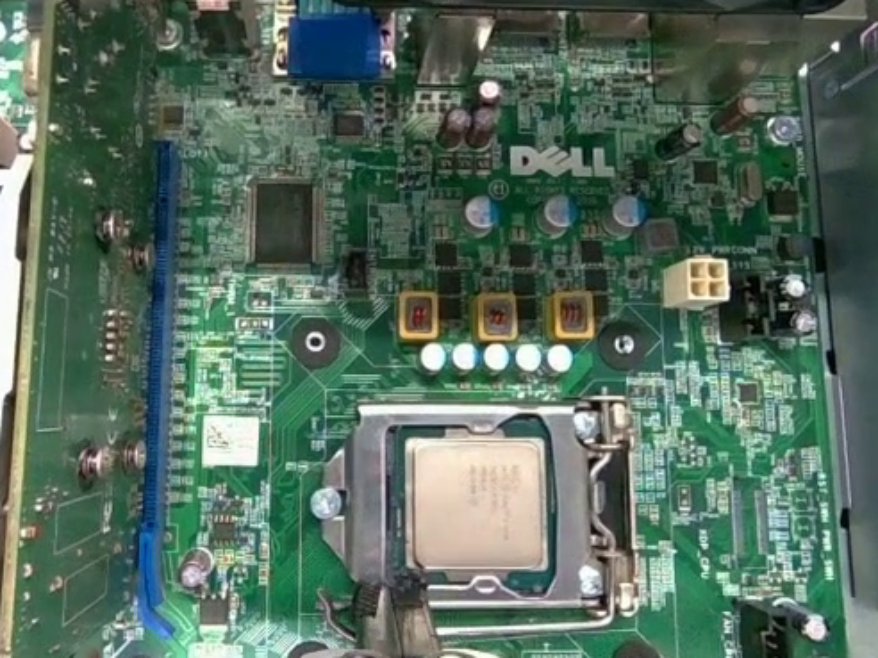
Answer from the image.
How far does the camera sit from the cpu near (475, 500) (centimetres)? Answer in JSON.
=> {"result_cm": 16.2}
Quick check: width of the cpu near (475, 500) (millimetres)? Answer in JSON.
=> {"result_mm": 31}
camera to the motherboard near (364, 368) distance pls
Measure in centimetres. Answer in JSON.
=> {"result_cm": 17.1}
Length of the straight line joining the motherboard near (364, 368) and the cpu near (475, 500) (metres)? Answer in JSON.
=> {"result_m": 0.040}
